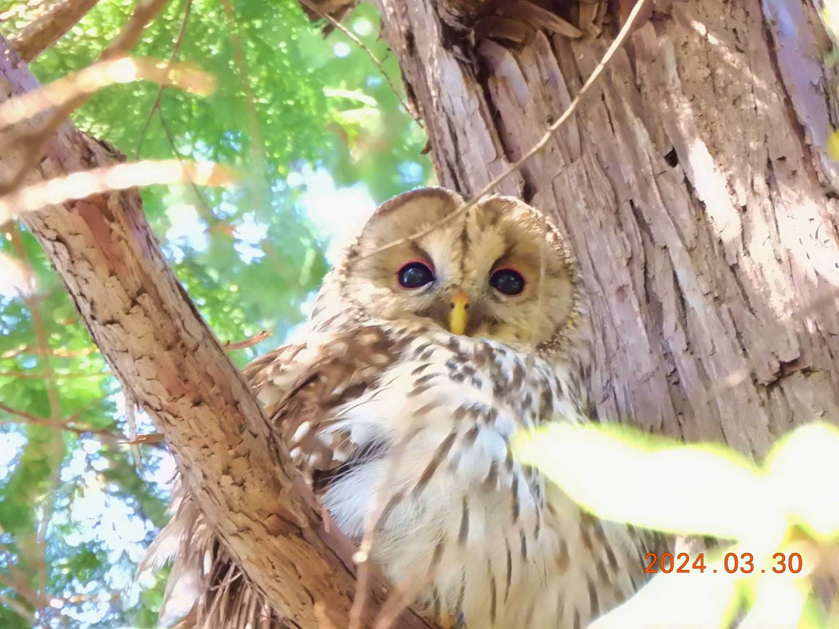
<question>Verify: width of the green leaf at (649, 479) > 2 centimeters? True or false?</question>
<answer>True.</answer>
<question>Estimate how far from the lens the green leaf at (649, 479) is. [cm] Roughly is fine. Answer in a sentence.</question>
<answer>The depth is 44 centimeters.</answer>
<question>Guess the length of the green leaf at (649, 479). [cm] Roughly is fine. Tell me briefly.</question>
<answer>Roughly 9 centimeters.</answer>
